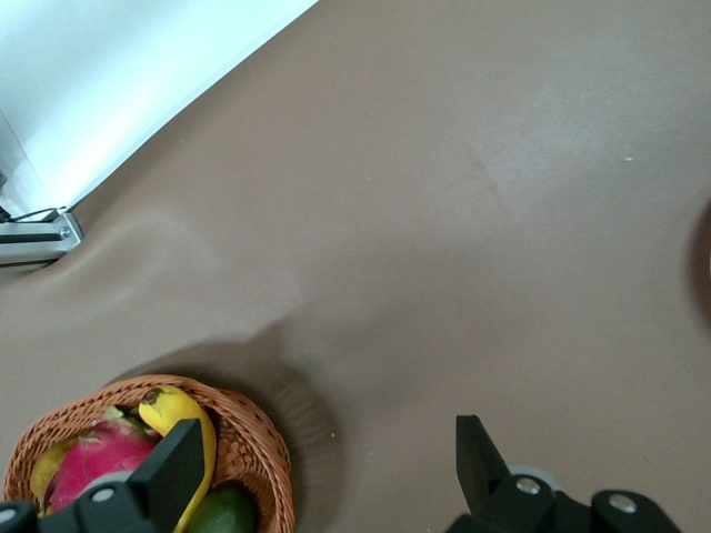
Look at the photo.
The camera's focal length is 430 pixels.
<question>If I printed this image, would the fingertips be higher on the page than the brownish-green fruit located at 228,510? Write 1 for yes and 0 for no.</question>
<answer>1.</answer>
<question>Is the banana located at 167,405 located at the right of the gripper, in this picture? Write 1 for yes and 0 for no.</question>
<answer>0</answer>
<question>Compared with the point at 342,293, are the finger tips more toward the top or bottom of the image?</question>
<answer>The finger tips are closer to the bottom edge than the point at 342,293.</answer>
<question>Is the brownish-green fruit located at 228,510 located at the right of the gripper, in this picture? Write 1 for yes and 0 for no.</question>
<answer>0</answer>
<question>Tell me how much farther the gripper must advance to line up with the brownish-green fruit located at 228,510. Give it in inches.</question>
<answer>9.2 in in the pointing direction.</answer>
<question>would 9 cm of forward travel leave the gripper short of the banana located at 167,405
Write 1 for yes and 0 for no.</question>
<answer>1</answer>
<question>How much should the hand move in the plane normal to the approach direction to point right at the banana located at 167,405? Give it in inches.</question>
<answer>It's 5.7 in left and 2.9 in down.</answer>
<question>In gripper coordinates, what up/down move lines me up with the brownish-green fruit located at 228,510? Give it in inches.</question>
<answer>It's 8.1 in down.</answer>
